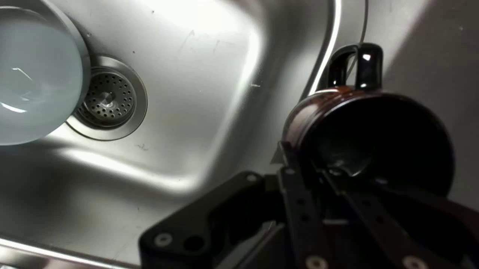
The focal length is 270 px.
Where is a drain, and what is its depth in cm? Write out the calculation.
Pixel: (107, 118)
Opposite edges: (97, 139), (126, 65)
Span in pixels = √((126 − 97)² + (139 − 65)²) = 79 px
True span ≈ 10.9 cm
Distance from the camera = focal length × true span ÷ span in pixels = 270 × 10.9 ÷ 79 = 37.3 cm
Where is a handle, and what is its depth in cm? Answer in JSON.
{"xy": [366, 50], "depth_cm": 16.3}
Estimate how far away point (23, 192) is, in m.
0.329
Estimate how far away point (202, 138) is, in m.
0.393
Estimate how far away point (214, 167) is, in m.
0.405
